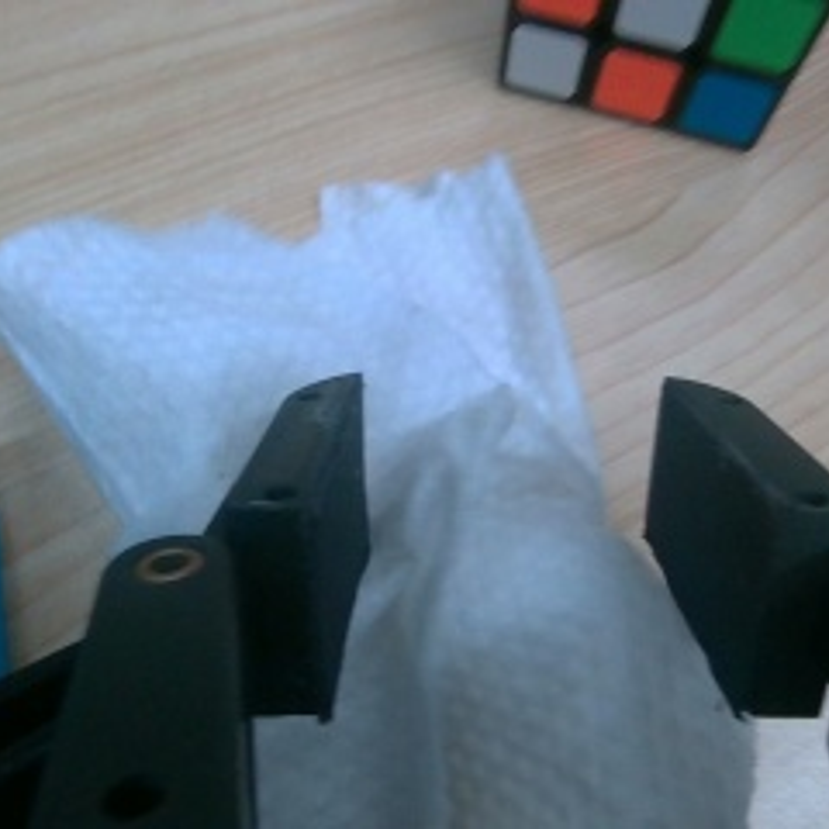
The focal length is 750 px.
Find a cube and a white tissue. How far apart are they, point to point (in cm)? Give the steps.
Cube: pixel (678, 63), depth ≈ 14.1 cm
White tissue: pixel (530, 713), depth ≈ 8.5 cm
Offset across the image ≈ 10.6 cm
Depth offset = 14.1 − 8.5 = 5.6 cm
Distance = √(offset across the image² + depth offset²) = √(10.6² + 5.6²) = 12.0 cm
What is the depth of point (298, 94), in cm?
15.8
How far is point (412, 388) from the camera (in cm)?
11.4
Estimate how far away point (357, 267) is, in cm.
12.8
